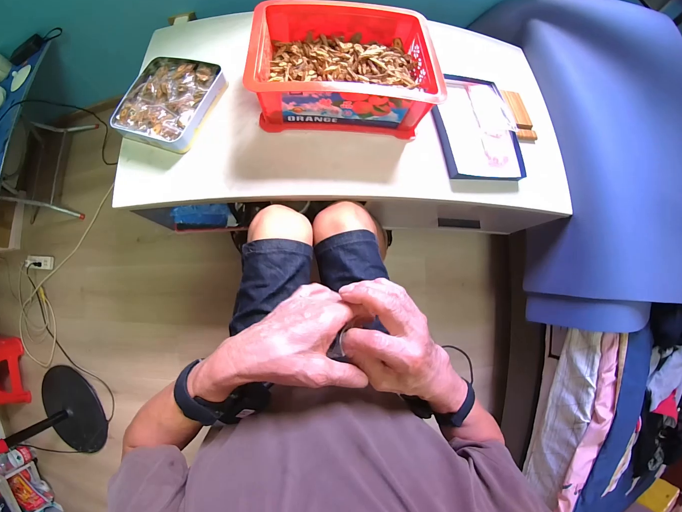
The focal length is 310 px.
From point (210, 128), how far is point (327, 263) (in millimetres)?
327

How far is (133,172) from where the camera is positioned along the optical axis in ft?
1.54

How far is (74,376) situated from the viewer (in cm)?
75.1

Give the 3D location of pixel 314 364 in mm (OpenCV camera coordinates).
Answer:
(-21, 93, 253)

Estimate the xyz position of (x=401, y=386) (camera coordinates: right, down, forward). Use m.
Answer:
(0.065, 0.129, 0.286)

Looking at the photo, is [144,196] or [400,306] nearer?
[400,306]

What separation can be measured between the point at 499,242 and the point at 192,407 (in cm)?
100.3

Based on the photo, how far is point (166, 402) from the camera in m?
0.24

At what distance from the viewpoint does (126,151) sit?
18.59 inches

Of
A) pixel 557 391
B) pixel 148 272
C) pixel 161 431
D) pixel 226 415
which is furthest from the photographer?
pixel 148 272

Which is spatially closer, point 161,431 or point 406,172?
point 161,431

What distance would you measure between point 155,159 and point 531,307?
36.92 inches

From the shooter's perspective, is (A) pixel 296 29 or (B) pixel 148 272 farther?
(B) pixel 148 272

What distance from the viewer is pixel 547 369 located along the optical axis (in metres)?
0.64

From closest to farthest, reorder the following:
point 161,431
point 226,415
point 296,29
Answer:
point 161,431, point 226,415, point 296,29

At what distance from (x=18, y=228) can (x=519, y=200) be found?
1.78 meters

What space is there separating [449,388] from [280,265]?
0.975 feet

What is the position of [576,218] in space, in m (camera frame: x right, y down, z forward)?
(0.553, -0.094, 0.555)

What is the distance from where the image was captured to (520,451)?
65.0 cm

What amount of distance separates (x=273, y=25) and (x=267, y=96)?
0.20m

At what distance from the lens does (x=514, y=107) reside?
55.9cm

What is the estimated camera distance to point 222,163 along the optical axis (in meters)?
0.49

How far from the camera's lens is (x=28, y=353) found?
0.73 meters
